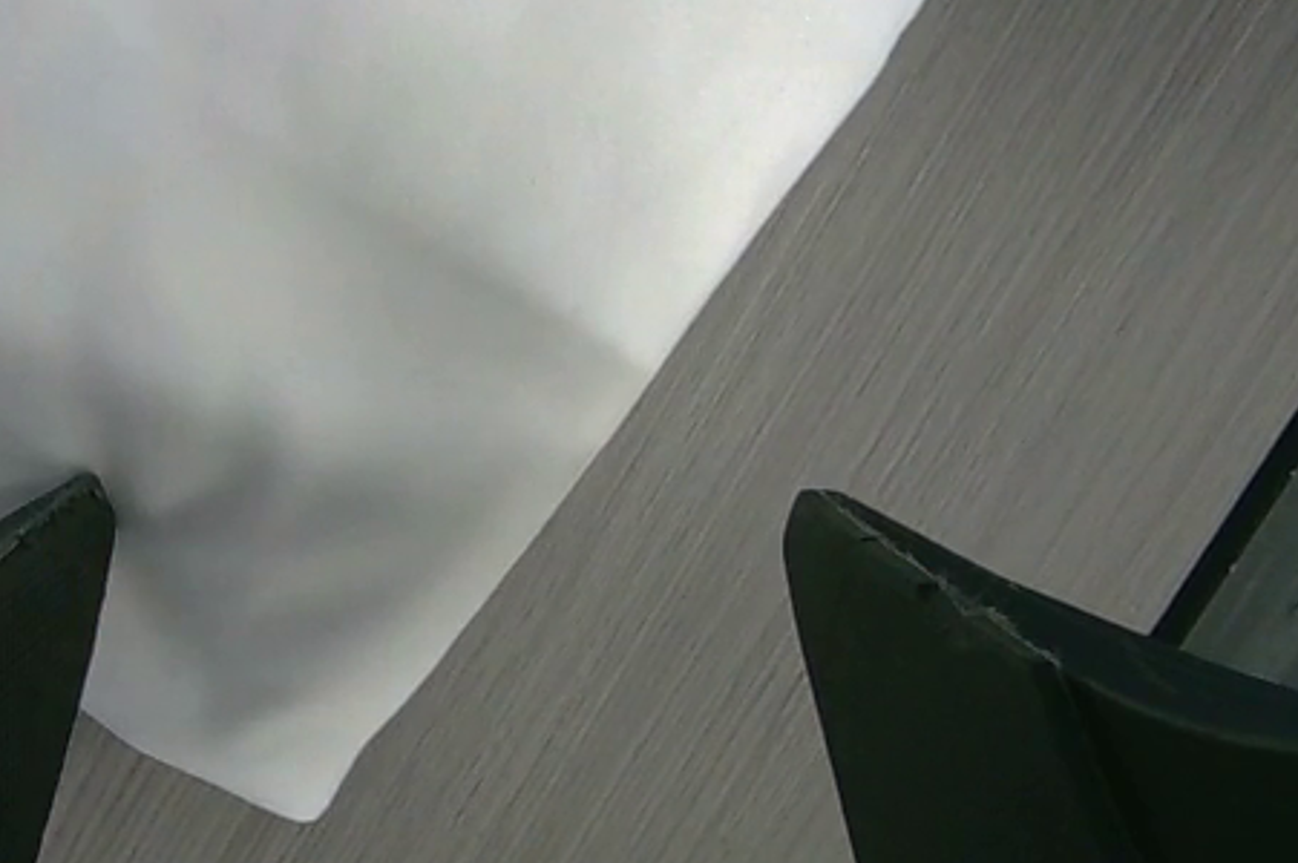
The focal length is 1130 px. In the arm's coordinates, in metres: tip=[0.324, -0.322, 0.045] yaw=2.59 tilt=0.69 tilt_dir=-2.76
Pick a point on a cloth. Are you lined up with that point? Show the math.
Cloth: pixel (234, 93)
Going straight down, the gripper lands at: (428, 477)
Offset right in the image ≈ -0.022 m
Offset up in the image ≈ 0.052 m
Image right, in the arm's axes = (cos(yaw), sin(yaw)) = (cos(2.59), sin(2.59)) = (-0.852, 0.524)
Image up, in the arm's axes = (-sin(yaw), cos(yaw)) = (-0.524, -0.852)
Move = offset right × image right + offset up × image up = -0.022 × (-0.852, 0.524) + 0.052 × (-0.524, -0.852) = (-0.009, -0.056) m
New position = tip + move = (0.324, -0.322) + (-0.009, -0.056) = (0.315, -0.378) m
Length of the move = √((-0.009)² + (-0.056)²) = 0.057 m
Lined up (within 0.02 m)? 0.057 ≥ 0.02, so no
